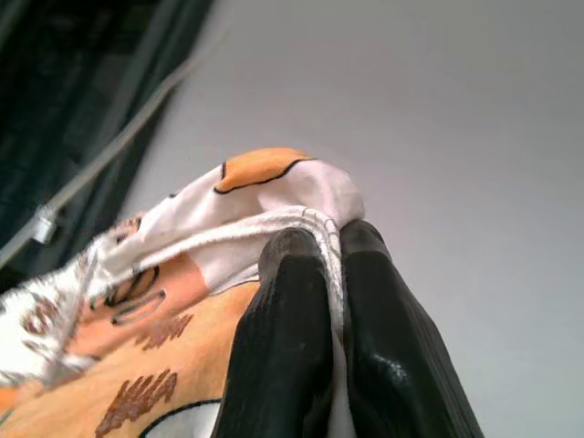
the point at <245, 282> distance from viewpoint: 11.2 cm.
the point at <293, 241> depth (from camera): 7.8 cm.
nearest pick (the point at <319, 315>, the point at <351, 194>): The point at <319, 315>.
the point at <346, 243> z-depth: 8.1 cm.
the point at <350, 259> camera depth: 7.5 cm.
